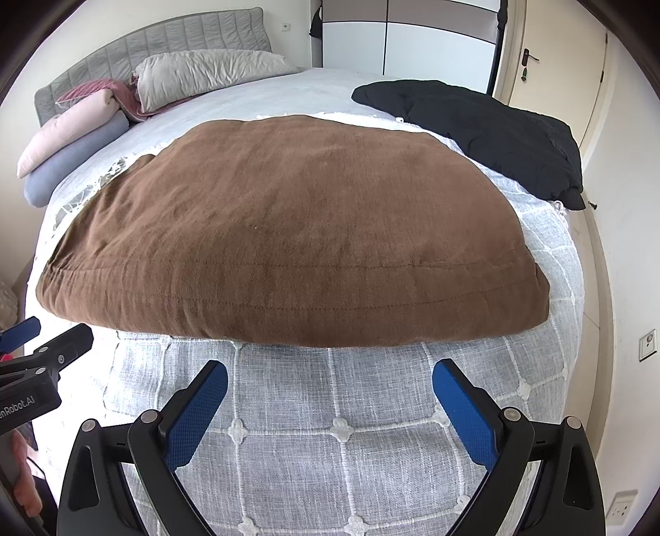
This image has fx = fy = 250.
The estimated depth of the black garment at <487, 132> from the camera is 39.0 cm.
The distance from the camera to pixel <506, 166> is 34.3 cm.
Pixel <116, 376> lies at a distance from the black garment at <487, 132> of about 71.8 cm.
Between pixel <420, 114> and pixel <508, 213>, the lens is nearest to pixel <508, 213>.
